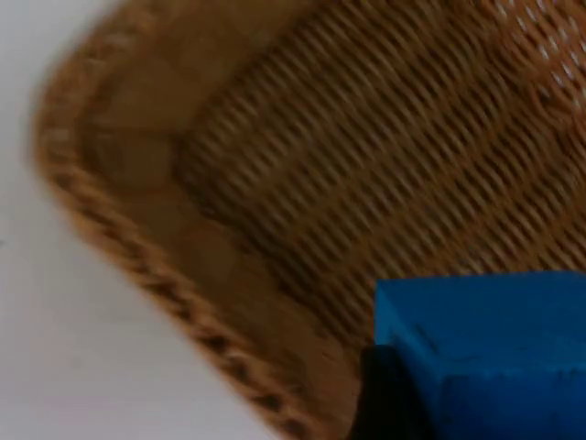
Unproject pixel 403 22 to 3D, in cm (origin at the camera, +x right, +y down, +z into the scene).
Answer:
(4.2, -8.2, 22.4)

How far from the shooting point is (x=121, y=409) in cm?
22.4

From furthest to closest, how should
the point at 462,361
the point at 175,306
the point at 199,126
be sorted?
the point at 199,126
the point at 175,306
the point at 462,361

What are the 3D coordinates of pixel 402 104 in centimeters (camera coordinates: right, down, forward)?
(4.2, -5.0, 22.4)

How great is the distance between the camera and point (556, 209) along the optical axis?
228 millimetres

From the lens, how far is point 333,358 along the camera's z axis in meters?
0.215

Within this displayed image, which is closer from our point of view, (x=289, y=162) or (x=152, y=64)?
(x=152, y=64)

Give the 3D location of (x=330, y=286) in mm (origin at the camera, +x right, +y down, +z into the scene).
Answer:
(13, 22, 223)

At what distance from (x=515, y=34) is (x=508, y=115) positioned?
0.034 m

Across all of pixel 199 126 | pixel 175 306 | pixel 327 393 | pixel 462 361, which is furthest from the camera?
pixel 199 126

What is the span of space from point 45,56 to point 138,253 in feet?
0.350

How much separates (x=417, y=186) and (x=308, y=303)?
0.209ft

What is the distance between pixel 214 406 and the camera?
0.227 meters

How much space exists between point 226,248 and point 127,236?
4.7cm

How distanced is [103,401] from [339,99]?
0.498 ft

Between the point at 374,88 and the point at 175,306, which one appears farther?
the point at 374,88

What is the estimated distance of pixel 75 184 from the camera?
172 millimetres

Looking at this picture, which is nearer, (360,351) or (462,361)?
(462,361)

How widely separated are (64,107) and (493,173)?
0.525 ft

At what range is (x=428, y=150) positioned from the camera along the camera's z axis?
0.225 metres

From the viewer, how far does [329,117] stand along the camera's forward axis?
222 mm

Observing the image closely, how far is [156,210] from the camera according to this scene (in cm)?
19.6

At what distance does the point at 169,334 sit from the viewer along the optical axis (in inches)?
8.90
